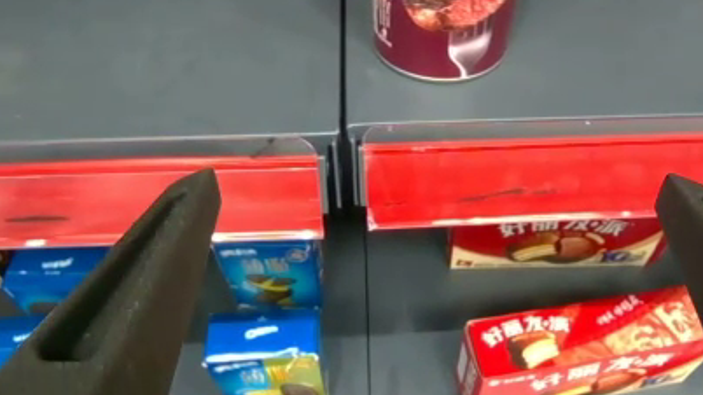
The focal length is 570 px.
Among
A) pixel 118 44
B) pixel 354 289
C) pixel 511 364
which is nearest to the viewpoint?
pixel 118 44

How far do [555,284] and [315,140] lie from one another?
1.486 ft

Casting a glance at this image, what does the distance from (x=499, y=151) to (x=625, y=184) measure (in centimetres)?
6.1

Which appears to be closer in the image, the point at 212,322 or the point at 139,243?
the point at 139,243

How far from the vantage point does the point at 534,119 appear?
0.811 ft

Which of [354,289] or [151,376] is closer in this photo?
[151,376]

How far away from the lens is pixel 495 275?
62.9 centimetres

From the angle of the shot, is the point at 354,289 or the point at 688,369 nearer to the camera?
the point at 688,369

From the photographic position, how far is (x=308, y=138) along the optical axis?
253 mm

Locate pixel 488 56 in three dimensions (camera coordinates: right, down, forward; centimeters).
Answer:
(6.3, -6.4, 25.7)

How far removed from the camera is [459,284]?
0.627 meters

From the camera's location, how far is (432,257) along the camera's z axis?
2.130 feet

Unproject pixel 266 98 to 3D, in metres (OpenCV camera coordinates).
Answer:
(-0.038, -0.046, 0.268)

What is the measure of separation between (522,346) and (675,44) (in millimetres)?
293

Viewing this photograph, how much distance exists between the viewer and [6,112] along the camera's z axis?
0.897 ft

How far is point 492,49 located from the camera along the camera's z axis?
0.839 ft

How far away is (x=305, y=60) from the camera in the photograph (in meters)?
0.282

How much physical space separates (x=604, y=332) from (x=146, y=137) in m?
0.406

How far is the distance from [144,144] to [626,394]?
501mm

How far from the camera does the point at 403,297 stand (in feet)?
2.045

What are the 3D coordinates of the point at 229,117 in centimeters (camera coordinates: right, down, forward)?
(-5.4, -3.6, 26.2)

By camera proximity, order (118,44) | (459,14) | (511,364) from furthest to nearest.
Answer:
(511,364) > (118,44) > (459,14)

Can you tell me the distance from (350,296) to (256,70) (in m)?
0.392
